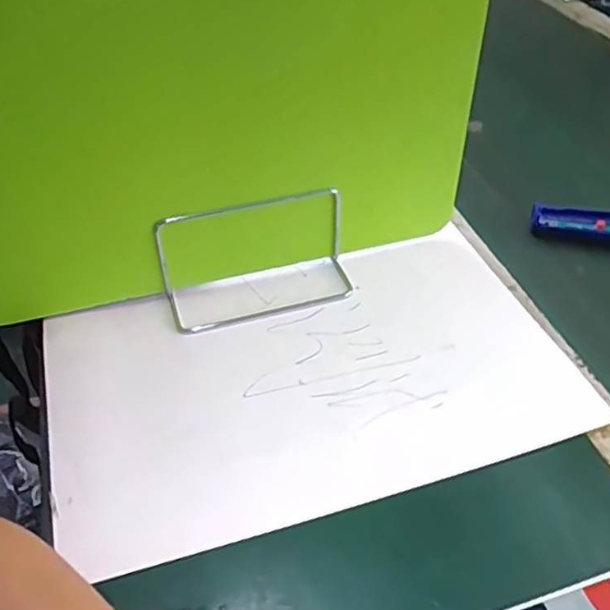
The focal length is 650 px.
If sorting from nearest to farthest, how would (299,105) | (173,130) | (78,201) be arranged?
(173,130), (299,105), (78,201)

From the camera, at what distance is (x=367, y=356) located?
49.5 centimetres

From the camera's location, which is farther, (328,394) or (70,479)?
(328,394)

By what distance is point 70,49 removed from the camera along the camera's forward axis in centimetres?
23.5

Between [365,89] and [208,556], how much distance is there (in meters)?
0.309

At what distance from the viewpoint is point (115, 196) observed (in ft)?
1.475

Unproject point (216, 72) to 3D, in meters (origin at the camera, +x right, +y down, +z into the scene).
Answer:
(-0.041, -0.108, 0.304)

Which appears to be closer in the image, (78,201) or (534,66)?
(78,201)

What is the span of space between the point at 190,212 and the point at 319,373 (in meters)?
0.156

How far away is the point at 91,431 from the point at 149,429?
0.041 meters

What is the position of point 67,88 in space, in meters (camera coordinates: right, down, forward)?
(-0.105, -0.096, 0.289)

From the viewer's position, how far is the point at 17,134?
1.150 ft

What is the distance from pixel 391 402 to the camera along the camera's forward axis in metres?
0.463

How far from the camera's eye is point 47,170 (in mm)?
407

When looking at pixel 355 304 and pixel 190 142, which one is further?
pixel 355 304

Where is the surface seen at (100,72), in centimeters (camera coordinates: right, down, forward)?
(-8.3, -9.5, 26.7)

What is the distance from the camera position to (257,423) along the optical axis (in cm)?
45.3

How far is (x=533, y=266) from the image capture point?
0.621m

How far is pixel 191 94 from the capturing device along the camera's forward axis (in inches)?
12.45

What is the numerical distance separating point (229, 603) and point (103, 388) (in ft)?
0.607

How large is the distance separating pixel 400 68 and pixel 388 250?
18.5 centimetres

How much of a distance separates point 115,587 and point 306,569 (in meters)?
0.108

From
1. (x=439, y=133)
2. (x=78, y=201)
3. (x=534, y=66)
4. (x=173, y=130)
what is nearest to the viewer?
(x=173, y=130)
